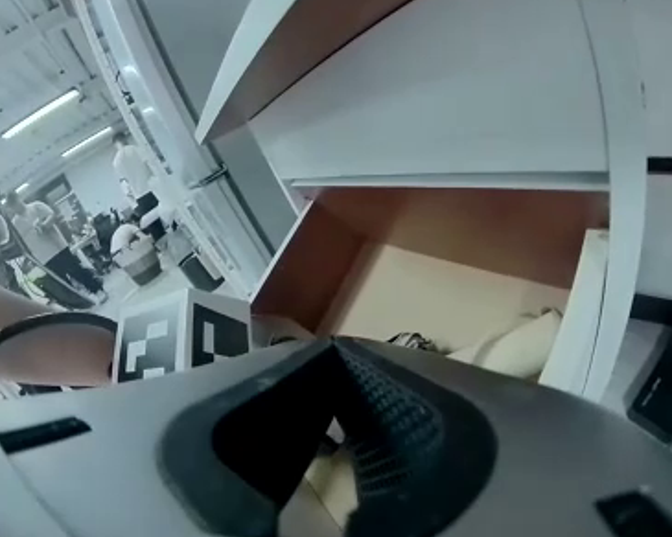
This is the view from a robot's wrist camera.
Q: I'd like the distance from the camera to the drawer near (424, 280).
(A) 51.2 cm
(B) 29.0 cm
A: B
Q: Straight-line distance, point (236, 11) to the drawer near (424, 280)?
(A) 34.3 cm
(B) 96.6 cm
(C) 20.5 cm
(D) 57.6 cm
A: D
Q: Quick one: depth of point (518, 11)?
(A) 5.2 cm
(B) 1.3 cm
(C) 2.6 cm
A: A
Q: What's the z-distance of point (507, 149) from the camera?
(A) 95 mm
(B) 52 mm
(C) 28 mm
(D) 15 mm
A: A
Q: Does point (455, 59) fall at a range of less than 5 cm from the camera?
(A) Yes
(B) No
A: B
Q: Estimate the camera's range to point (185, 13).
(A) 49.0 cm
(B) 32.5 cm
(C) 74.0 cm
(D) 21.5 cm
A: B
